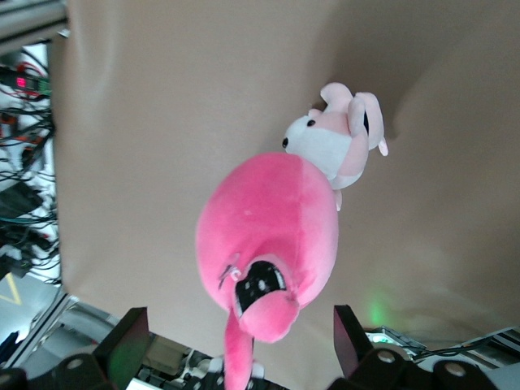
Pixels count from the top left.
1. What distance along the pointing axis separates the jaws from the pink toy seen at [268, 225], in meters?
0.123
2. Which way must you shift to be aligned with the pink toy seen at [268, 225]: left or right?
right
